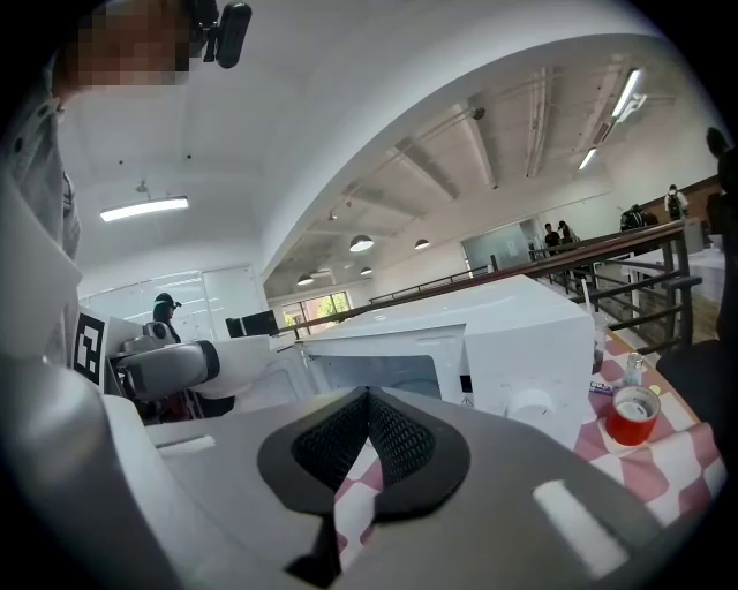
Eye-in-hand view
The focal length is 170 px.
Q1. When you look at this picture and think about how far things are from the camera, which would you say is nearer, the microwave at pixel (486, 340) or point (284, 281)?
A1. microwave at pixel (486, 340)

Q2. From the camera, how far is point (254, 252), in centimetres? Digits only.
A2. 291.2

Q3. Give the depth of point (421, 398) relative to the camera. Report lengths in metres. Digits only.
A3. 0.087

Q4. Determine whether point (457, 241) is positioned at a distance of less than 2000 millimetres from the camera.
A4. No

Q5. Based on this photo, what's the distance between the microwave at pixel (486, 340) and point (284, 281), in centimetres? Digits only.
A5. 513.2

